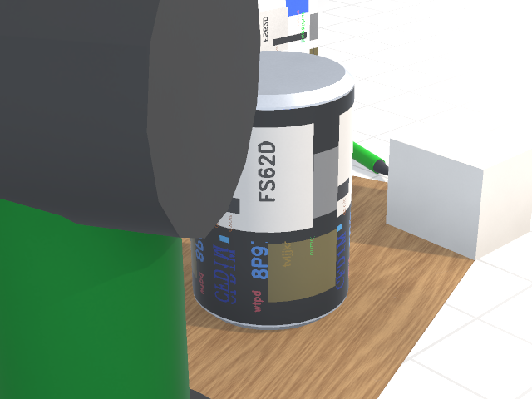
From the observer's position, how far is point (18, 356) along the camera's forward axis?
240mm

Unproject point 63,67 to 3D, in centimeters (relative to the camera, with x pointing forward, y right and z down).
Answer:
(19.5, -4.2, -2.7)

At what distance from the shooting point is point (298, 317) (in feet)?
1.377

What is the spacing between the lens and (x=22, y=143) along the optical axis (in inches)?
8.04

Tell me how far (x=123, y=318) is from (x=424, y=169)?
282mm

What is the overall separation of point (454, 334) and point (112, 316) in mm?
222

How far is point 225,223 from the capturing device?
404 millimetres

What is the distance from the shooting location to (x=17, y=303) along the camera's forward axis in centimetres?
23.3

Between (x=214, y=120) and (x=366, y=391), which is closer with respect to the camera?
(x=214, y=120)

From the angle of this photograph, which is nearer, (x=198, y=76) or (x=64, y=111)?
(x=64, y=111)

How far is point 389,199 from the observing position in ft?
1.695

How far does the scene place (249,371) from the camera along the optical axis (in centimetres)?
39.6

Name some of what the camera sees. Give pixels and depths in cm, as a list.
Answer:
- block [460, 186]: 47.7 cm

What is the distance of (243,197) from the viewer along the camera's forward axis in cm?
39.5

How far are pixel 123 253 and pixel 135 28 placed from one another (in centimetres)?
6.4

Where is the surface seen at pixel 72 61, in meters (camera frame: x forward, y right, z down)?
(0.195, -0.040, -0.028)

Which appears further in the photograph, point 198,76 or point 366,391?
point 366,391

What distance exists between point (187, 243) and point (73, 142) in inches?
12.06
